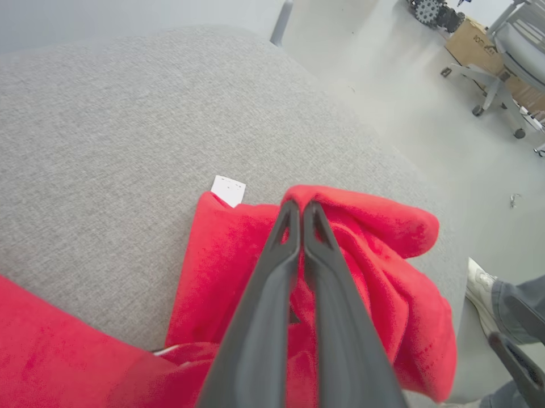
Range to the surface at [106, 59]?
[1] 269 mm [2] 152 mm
1
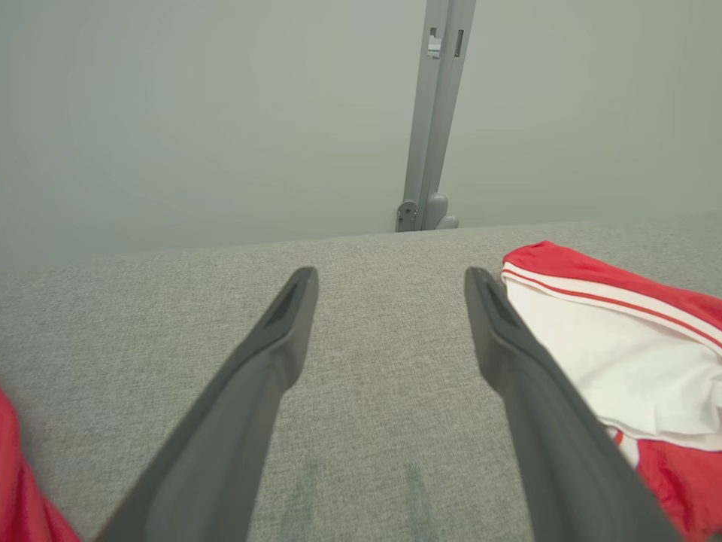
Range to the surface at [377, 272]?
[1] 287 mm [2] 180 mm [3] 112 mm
1
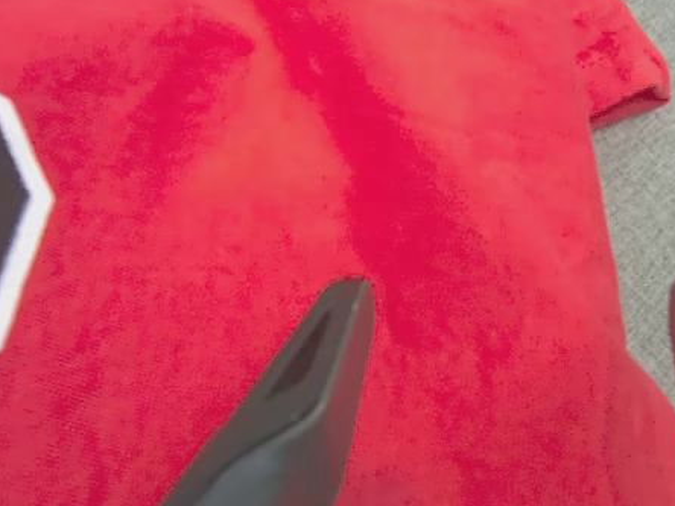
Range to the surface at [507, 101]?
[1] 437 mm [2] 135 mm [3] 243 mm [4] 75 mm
2
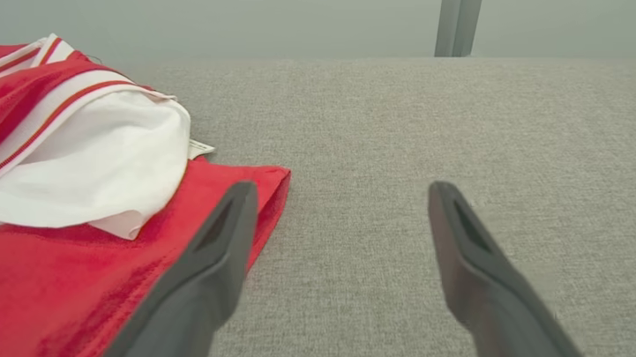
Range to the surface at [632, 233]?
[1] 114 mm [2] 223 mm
2
